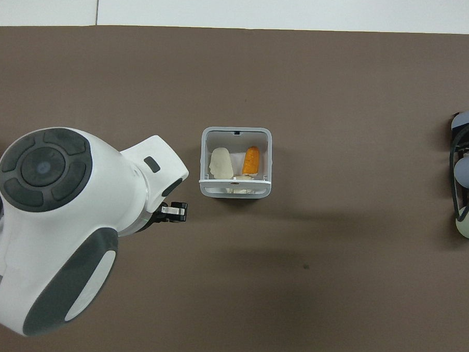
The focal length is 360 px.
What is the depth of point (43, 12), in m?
0.935
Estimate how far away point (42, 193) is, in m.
0.265
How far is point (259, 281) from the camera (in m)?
0.845
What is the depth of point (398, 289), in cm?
84.7
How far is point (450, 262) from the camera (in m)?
0.853
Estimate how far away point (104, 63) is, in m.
0.917
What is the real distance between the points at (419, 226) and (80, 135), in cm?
81.4
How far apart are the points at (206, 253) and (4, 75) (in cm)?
68.6
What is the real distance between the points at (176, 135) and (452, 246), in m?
0.726
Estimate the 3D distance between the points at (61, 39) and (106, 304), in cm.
67.7
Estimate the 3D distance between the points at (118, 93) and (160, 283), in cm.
47.9
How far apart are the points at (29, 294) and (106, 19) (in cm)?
83.1
